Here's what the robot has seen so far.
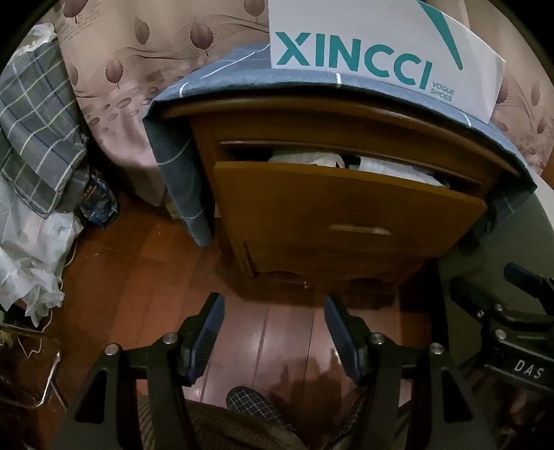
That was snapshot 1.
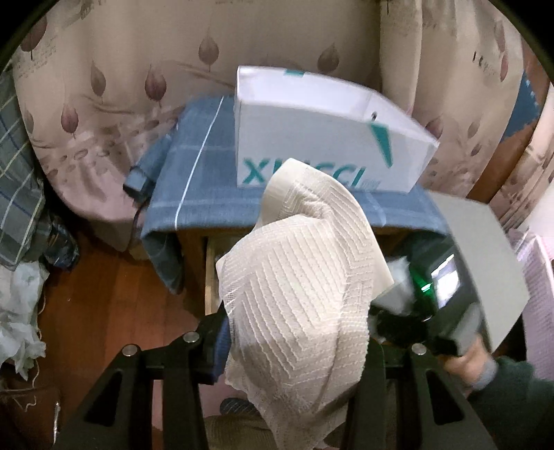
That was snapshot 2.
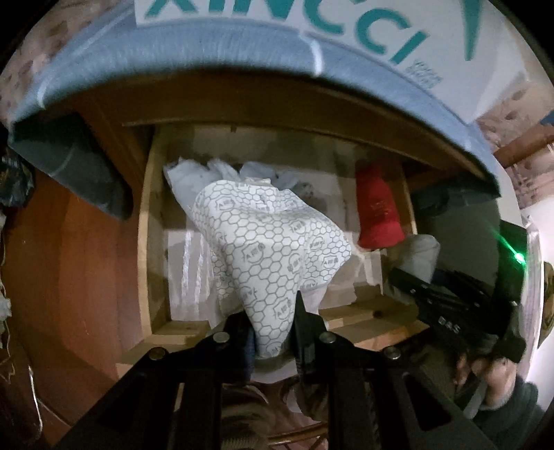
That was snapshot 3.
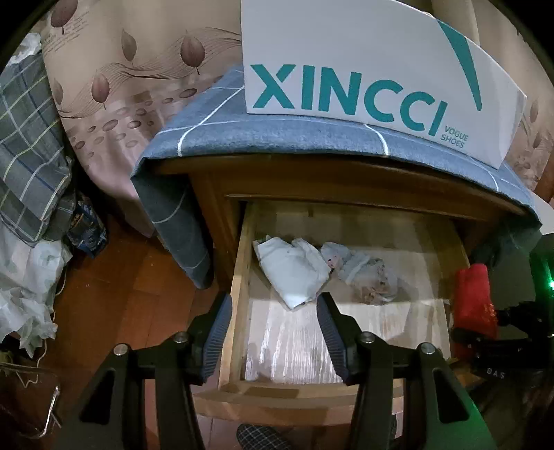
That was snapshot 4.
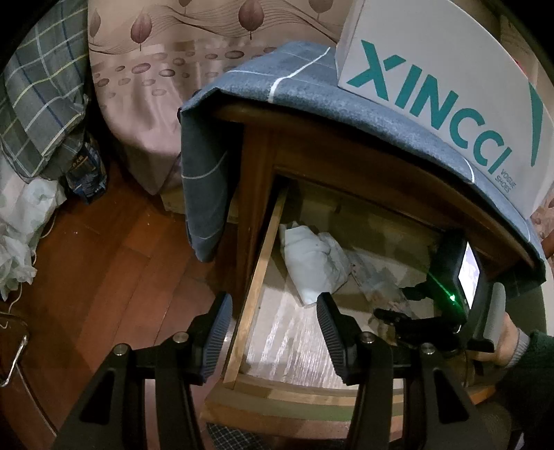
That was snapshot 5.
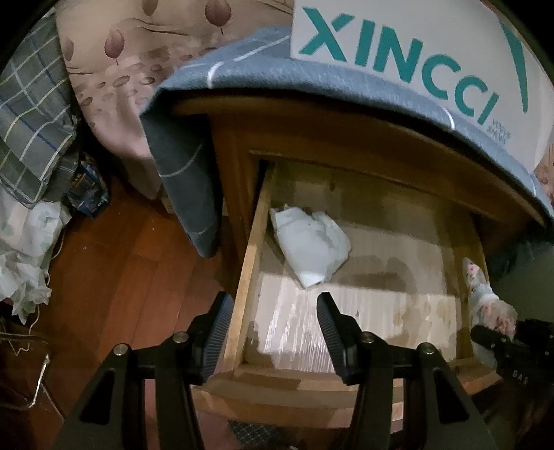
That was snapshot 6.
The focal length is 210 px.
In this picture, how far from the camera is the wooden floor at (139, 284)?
49.8 centimetres

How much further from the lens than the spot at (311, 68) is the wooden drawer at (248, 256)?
12.7 centimetres

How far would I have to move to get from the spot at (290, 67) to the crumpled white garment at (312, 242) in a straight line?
19.3 centimetres

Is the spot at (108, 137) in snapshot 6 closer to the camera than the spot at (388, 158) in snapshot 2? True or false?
False

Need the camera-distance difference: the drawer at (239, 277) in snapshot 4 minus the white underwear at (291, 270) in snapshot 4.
-3.9 centimetres

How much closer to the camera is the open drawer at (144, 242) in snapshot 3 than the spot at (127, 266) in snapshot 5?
30.0 centimetres

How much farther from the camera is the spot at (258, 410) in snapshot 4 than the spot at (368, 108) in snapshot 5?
2.6 centimetres

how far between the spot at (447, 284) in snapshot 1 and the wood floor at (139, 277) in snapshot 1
92.1 centimetres

